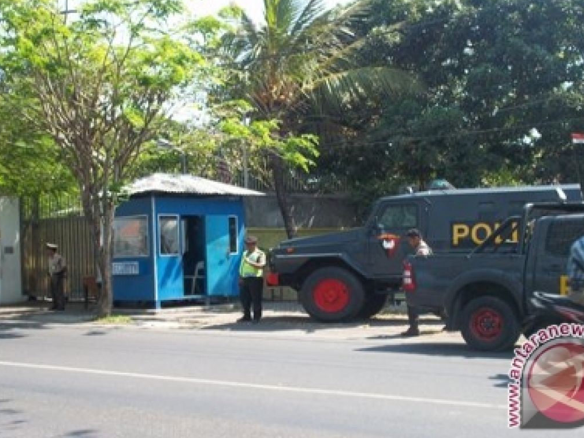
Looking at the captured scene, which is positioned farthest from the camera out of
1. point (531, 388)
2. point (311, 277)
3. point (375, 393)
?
point (311, 277)

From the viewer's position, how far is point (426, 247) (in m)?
14.6

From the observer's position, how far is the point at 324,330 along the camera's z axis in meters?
15.8

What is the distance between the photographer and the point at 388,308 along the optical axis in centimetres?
1897

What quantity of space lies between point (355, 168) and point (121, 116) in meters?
9.44

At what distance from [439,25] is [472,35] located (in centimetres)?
95

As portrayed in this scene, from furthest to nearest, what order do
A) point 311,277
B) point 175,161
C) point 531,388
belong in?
point 175,161 > point 311,277 > point 531,388

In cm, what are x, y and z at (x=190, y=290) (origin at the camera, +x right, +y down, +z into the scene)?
(-234, 165, 2082)

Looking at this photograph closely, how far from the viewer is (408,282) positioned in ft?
43.9

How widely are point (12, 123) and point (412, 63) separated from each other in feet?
38.9

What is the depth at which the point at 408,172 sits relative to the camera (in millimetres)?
24668

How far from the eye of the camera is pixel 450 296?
12201 mm

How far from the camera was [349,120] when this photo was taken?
2542 cm

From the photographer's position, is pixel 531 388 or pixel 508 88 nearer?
pixel 531 388

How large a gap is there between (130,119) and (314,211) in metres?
9.71

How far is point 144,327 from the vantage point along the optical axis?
17.0m

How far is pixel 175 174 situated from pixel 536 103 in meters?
9.24

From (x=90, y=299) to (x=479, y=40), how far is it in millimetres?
12323

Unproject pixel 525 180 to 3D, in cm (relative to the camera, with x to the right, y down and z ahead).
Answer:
(644, -106, 2486)

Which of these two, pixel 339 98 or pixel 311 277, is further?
pixel 339 98

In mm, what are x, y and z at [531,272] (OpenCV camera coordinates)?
(3167, 706, 11908)

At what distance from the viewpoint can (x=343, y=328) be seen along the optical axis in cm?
1603

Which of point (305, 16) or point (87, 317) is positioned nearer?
point (87, 317)
